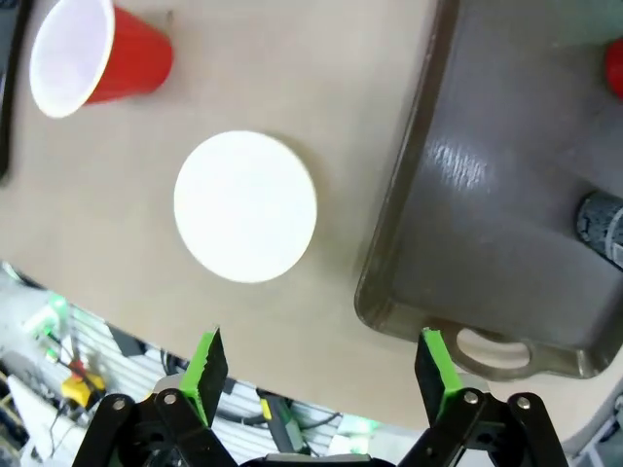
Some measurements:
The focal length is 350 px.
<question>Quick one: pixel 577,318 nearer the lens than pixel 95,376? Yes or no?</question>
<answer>yes</answer>
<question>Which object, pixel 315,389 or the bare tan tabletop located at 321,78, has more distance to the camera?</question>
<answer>Pixel 315,389 lies farther out.</answer>
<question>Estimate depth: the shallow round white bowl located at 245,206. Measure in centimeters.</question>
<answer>Roughly 25.0 centimeters from the viewpoint.</answer>
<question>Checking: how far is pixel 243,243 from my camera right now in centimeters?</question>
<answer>25.9 centimeters, roughly.</answer>
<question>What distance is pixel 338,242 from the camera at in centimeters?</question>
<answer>29.9 centimeters.</answer>
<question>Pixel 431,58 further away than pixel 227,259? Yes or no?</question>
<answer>no</answer>
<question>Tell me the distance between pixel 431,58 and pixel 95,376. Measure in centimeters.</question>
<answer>roughly 83.2 centimeters</answer>
